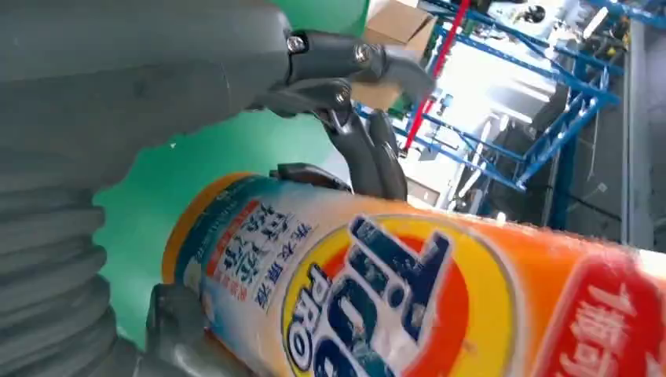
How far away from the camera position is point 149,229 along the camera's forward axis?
1.314 ft

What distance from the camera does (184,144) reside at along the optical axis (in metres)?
0.408

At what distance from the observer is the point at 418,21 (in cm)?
77.7

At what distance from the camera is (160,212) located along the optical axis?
0.410m

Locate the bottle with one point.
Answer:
(425, 298)
